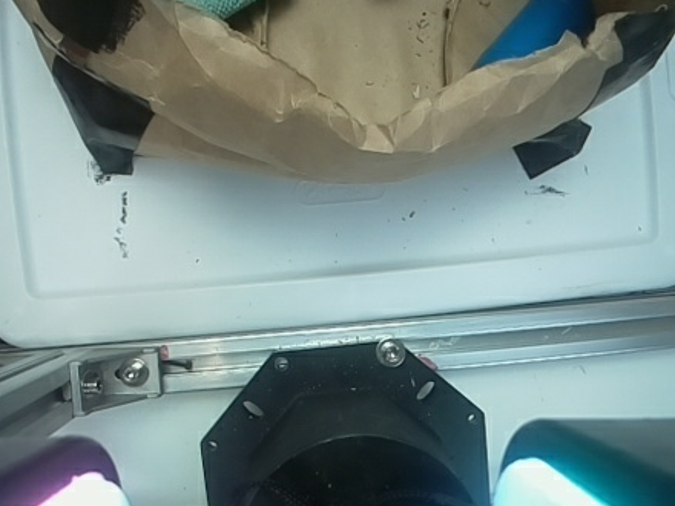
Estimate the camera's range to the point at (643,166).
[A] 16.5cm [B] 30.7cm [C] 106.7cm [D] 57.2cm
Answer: B
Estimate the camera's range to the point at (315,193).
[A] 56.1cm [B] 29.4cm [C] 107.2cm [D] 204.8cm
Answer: B
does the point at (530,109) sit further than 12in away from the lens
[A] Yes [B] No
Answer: B
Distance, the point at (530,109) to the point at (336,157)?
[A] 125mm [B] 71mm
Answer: B
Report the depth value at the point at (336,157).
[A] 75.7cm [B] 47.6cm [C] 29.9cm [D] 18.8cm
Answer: D
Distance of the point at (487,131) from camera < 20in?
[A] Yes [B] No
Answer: A
